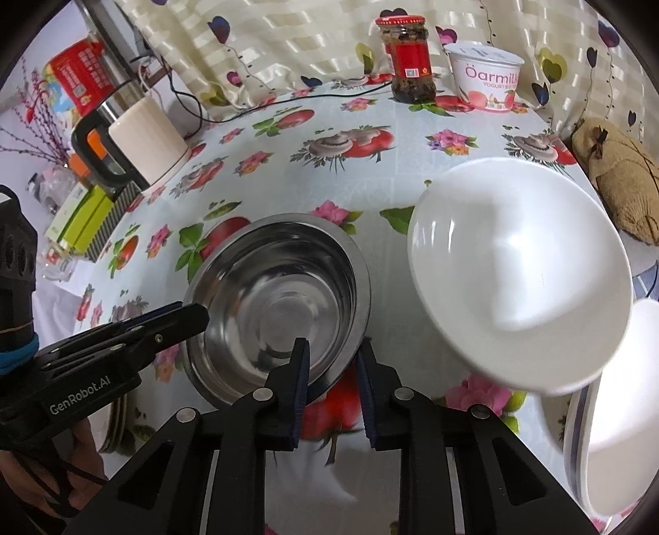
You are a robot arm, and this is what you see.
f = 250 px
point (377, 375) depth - 94 millimetres.
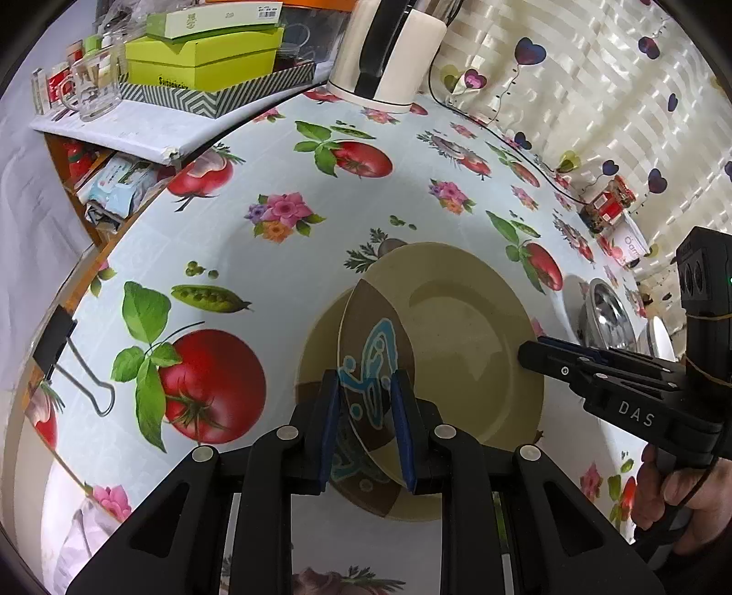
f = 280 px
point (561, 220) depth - 377 millimetres.
